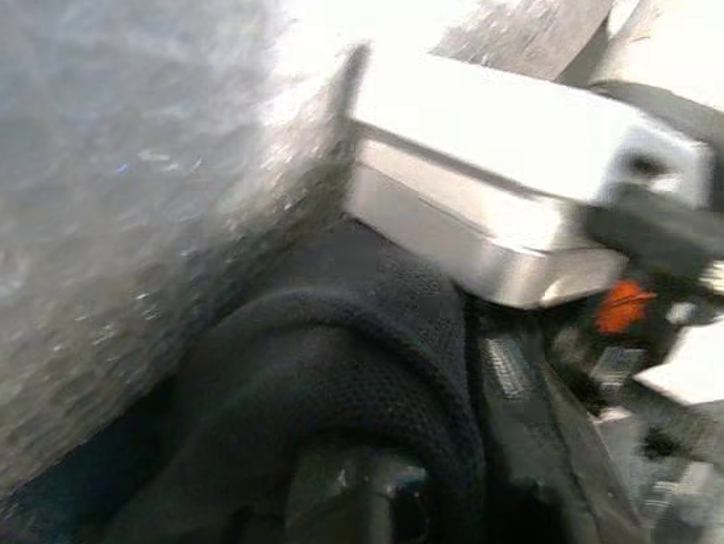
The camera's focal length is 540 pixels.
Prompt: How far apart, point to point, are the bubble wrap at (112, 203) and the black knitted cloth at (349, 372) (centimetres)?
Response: 4.2

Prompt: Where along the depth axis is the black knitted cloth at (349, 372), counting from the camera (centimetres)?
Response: 6.3

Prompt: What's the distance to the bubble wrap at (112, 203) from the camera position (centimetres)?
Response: 7.6

